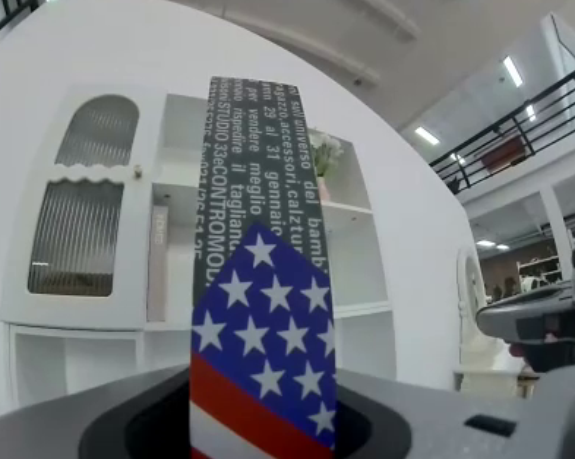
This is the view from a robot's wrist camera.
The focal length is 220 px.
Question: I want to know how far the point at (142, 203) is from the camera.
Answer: 383 mm

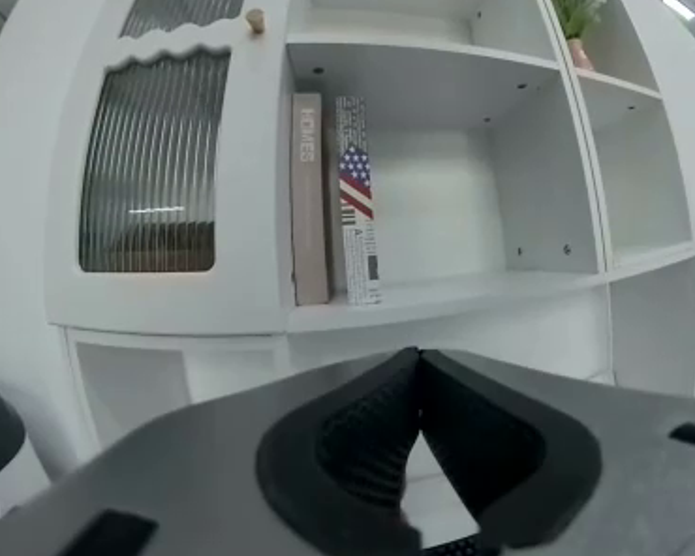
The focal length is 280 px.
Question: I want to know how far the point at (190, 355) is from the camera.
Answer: 532 mm

